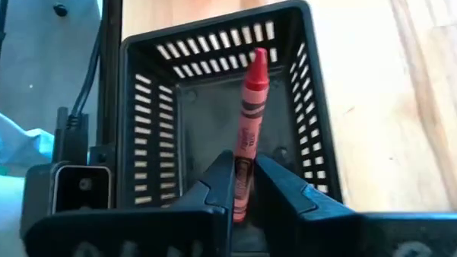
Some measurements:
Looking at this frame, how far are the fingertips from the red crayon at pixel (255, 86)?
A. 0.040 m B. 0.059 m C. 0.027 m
A
